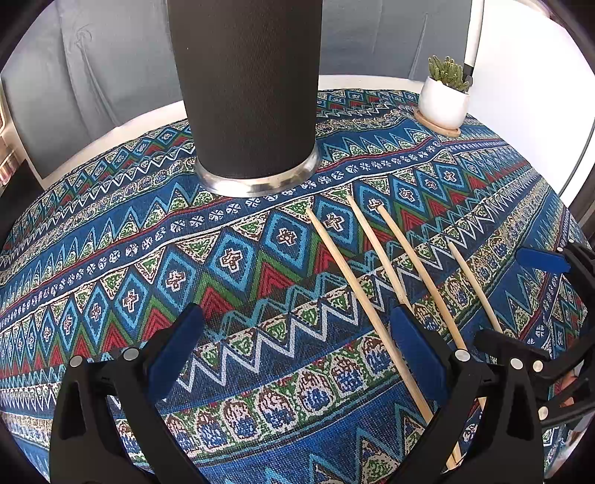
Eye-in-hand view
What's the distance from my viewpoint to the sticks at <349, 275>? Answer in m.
I'd estimate 0.128 meters.
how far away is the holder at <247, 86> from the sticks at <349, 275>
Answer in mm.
My estimate is 126 millimeters.
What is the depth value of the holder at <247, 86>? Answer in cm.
The holder at <247, 86> sits about 10.9 centimeters away.
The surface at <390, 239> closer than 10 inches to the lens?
Yes.
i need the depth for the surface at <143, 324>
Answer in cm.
Estimated at 10.7 centimeters.
